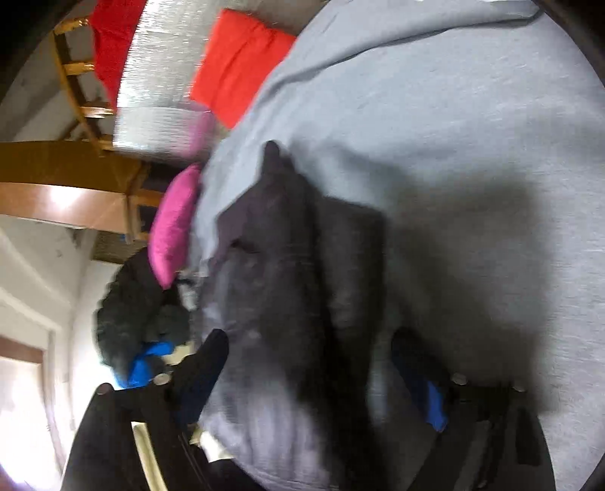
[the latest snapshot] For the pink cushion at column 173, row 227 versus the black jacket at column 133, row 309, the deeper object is the black jacket.
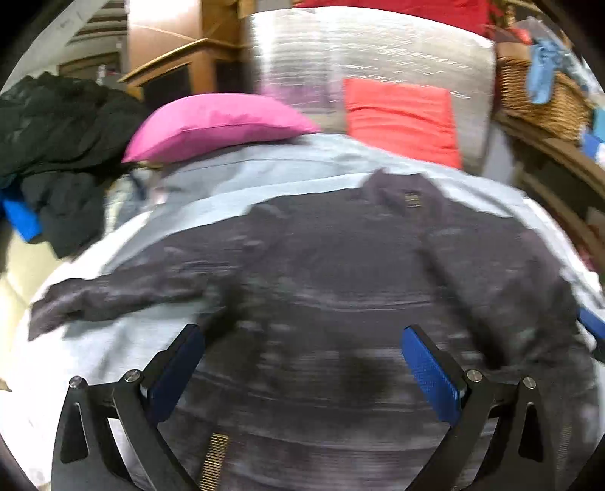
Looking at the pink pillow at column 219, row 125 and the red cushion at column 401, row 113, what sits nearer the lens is the pink pillow.
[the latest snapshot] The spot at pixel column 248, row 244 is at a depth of 0.278 m.
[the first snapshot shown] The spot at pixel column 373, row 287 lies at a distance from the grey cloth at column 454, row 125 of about 0.101 m.
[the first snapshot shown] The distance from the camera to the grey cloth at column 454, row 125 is 0.086 m.
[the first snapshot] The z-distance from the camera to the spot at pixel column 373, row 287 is 0.121 m.
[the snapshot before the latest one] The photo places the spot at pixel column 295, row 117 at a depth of 0.251 m.
